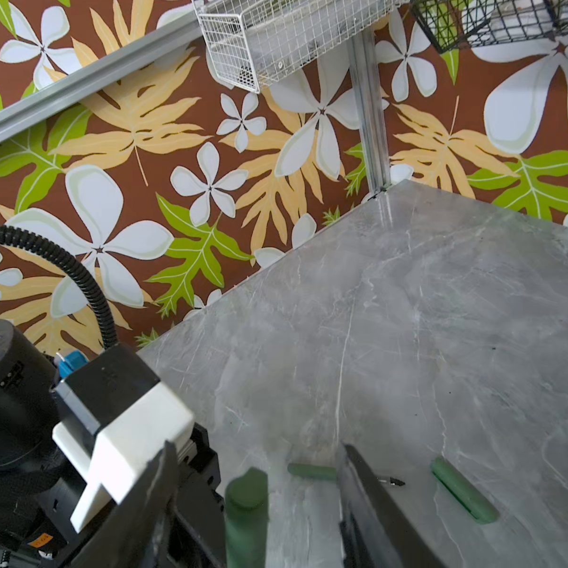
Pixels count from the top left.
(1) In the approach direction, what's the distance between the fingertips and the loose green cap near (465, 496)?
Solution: 0.112 metres
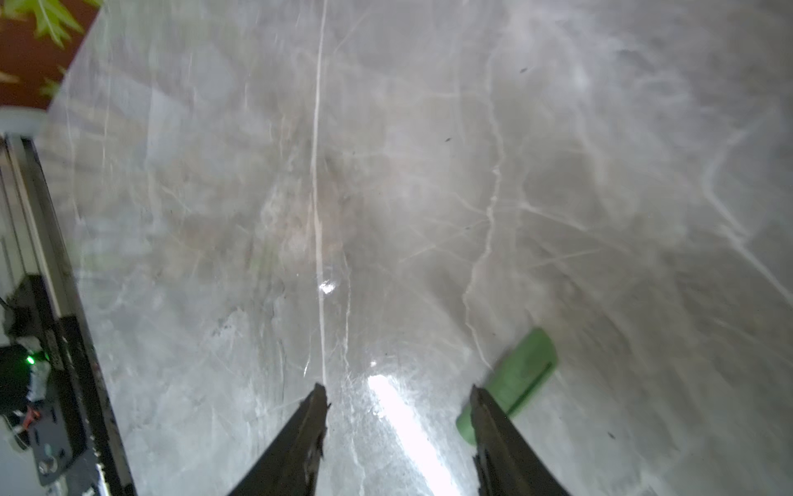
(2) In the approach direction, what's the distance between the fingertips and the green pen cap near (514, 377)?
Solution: 0.027 metres
